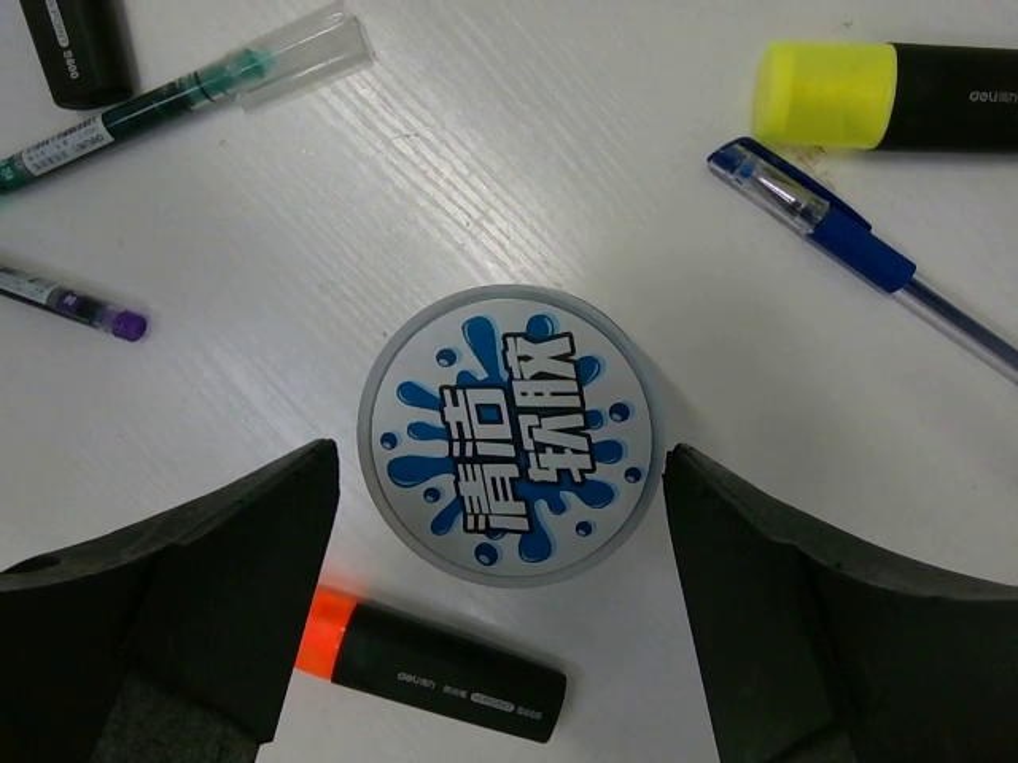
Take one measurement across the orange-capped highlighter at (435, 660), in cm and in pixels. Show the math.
Actual span ~ 2.6 cm
Opposite edges: (420, 708), (446, 629)
Span in the image = sqrt((446 - 420)**2 + (708 - 629)**2) = 83 px
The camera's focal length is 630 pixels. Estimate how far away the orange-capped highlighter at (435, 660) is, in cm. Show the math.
Distance = focal length * actual span / span in the image = 630 * 2.6 / 83 = 19.7 cm
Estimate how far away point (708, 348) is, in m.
0.189
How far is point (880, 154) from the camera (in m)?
0.178
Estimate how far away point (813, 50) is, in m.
0.165
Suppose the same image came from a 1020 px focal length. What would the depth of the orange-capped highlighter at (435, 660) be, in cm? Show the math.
Distance = focal length * actual span / span in the image = 1020 * 2.6 / 83 = 32.0 cm
